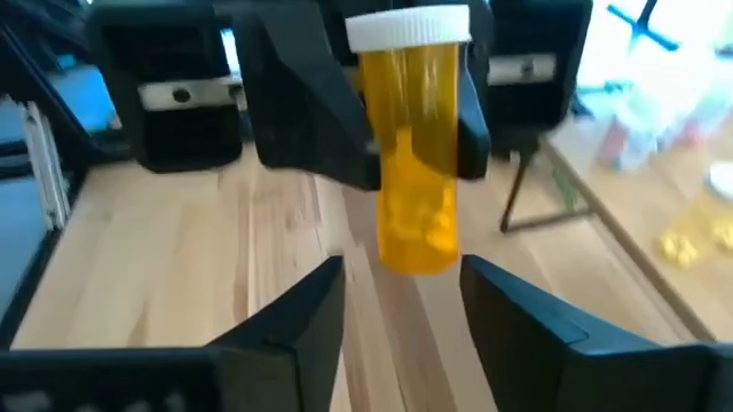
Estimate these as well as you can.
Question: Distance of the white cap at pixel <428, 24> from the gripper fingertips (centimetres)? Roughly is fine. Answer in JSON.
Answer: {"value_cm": 7}

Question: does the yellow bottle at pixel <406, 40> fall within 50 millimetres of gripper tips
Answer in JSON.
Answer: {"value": false}

